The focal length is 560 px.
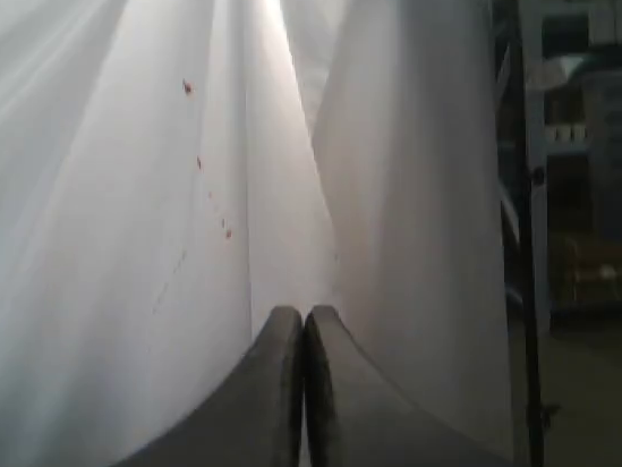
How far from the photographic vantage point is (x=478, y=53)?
0.799 metres

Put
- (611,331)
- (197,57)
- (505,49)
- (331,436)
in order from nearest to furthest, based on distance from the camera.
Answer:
(331,436), (197,57), (505,49), (611,331)

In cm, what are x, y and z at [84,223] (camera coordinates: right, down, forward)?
(-32.7, -1.4, 80.0)

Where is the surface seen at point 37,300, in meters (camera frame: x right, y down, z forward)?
(-0.401, 0.099, 0.816)

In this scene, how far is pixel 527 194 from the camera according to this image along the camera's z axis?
86.6cm

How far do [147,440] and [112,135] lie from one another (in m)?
0.464

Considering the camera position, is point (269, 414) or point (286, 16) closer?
point (269, 414)

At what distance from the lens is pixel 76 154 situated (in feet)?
2.542

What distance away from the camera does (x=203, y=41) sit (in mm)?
746

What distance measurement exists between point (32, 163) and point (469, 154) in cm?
62.2

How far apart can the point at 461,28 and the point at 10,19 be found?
23.29 inches

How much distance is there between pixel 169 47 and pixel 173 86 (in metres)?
0.052

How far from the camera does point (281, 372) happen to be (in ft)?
0.287

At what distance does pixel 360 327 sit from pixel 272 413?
0.769m

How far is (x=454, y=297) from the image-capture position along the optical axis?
2.796ft

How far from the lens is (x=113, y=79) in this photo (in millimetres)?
756

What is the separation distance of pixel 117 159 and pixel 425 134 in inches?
17.37

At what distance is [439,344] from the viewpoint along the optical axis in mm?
852

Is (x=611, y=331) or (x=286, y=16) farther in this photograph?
(x=611, y=331)

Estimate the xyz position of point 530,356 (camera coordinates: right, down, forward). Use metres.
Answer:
(0.368, 0.206, 0.959)

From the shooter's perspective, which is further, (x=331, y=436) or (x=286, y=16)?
(x=286, y=16)

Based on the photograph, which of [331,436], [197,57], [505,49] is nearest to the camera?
[331,436]

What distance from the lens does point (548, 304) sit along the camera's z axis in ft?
9.043
